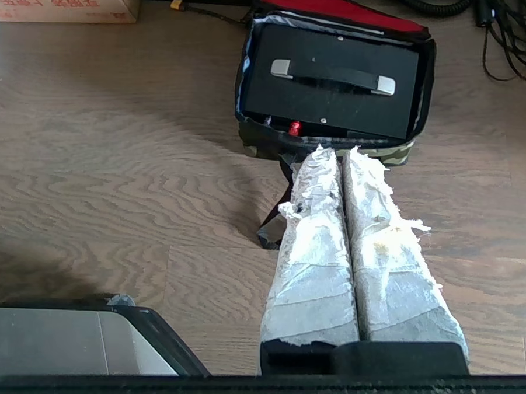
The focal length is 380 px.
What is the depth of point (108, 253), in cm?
68.6
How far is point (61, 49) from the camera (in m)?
0.797
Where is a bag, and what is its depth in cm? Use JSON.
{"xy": [393, 154], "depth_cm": 60.5}
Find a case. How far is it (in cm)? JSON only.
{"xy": [334, 99], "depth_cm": 59.4}
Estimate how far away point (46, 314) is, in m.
0.412
